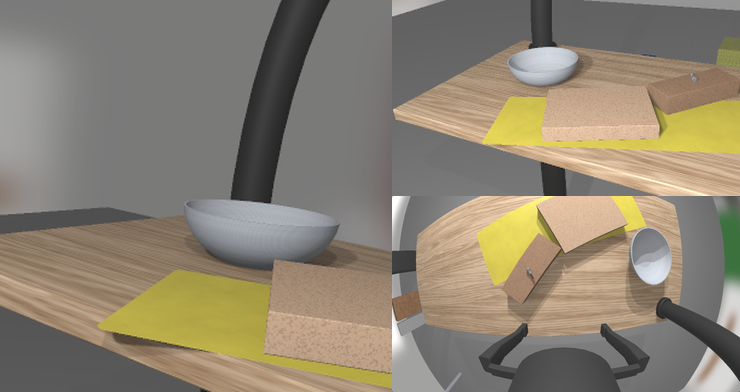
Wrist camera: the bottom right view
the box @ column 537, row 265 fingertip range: 20.8 cm
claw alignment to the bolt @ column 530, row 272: Left by 8.9 cm; up by 7.2 cm
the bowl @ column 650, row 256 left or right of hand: Right
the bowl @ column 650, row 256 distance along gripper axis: 22.2 cm
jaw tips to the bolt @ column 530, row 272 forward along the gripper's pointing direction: 16.4 cm
